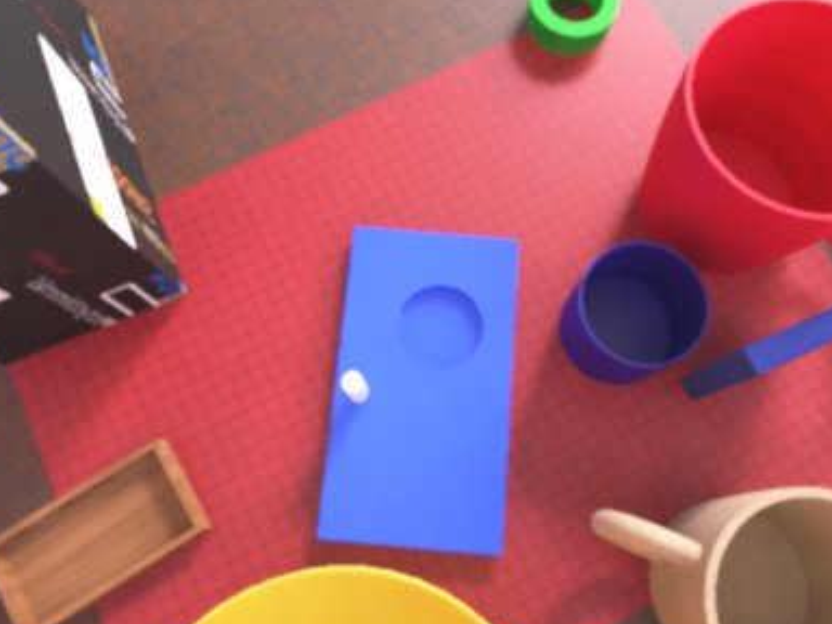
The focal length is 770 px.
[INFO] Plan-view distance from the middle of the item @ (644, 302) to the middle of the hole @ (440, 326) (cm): 8.7 cm
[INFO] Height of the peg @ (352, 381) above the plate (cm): 3.4 cm
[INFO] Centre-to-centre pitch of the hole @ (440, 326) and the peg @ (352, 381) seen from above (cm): 5.0 cm
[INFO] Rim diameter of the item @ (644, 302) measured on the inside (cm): 5.3 cm
